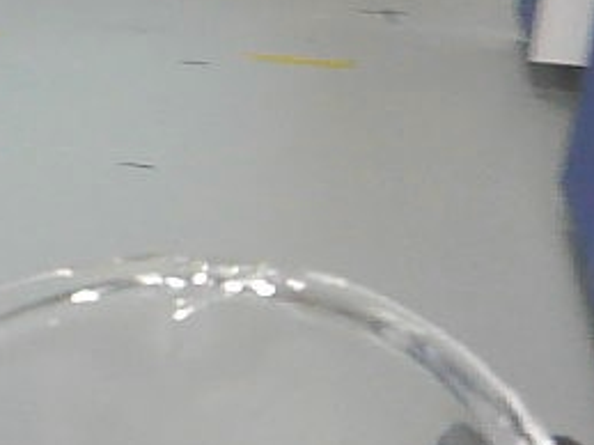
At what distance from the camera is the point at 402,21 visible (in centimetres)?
333.4

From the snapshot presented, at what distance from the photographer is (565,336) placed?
2.01m

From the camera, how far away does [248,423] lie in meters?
0.12

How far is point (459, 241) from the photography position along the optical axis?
7.398 feet

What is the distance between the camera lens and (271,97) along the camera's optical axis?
2786mm

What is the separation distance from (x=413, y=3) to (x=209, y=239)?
1.58 m

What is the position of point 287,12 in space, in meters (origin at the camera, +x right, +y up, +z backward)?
(-0.028, 0.616, -3.336)

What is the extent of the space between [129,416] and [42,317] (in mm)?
13

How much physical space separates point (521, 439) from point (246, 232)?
6.915 ft

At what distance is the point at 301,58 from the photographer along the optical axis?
3.02 meters

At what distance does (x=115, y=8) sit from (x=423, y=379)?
3262mm

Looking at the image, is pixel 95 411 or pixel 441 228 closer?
pixel 95 411

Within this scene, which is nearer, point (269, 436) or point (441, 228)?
point (269, 436)

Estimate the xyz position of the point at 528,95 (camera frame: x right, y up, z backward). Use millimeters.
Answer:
(578, 321, -2933)

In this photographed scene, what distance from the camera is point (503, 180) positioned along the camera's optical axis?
2.51 m

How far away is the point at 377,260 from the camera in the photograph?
2.17 metres

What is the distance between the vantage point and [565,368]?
1932mm

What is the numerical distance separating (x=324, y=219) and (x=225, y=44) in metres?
0.94

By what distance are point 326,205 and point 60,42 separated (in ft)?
3.45

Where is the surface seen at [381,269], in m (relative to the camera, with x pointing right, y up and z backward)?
(0.157, -0.088, -2.143)
